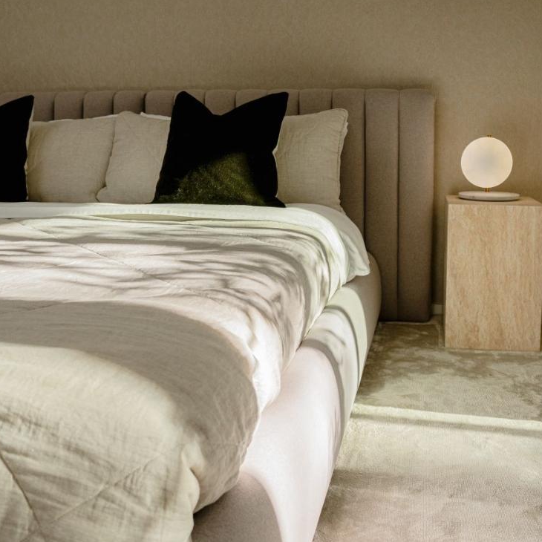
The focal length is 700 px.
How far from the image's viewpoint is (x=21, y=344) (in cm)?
100

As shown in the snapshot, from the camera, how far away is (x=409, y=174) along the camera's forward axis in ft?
10.3

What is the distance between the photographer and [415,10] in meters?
3.17

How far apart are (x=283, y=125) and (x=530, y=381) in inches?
56.3

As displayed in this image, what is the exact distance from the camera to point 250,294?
1.43m

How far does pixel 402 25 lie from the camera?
10.5ft

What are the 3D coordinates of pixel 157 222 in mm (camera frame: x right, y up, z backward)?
(-380, 163, -2343)

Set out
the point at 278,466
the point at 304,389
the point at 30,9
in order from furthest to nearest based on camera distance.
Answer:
the point at 30,9
the point at 304,389
the point at 278,466

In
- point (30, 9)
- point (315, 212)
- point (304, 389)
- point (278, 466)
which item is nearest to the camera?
point (278, 466)

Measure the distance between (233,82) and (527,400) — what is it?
2055 millimetres

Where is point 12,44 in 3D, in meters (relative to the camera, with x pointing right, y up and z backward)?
(-1.35, 1.18, -3.67)

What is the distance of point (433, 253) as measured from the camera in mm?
3346

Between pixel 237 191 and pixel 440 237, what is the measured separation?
1.18m

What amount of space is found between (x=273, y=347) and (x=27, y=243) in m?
0.87

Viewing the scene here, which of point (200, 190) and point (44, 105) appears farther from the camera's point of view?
point (44, 105)

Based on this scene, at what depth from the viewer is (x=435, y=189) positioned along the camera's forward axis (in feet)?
10.8

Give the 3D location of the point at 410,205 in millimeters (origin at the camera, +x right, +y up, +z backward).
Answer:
(630, 298, -3152)

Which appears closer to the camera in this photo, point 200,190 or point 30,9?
point 200,190

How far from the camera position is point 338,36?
3284 millimetres

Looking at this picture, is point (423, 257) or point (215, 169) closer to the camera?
point (215, 169)

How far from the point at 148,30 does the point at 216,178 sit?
4.10ft

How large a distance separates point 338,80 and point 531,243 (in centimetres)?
123

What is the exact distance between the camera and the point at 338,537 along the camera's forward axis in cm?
154
